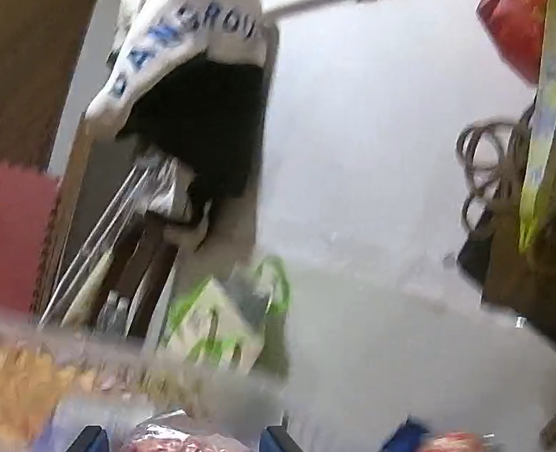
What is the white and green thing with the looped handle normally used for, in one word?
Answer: Carrying
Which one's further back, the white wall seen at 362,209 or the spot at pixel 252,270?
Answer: The spot at pixel 252,270.
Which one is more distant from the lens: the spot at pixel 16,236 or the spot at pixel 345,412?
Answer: The spot at pixel 16,236.
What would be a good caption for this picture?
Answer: A blurry, tilted view of a cluttered room with things hanging near a pale wall.
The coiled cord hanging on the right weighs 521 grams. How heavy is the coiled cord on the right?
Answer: The coiled cord weighs 521 grams.
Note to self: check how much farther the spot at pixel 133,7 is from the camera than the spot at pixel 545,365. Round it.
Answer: 86 cm.
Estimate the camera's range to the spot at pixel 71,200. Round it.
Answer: 271 cm.
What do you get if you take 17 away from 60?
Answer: Forty-three
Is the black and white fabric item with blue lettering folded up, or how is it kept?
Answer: Hanging up
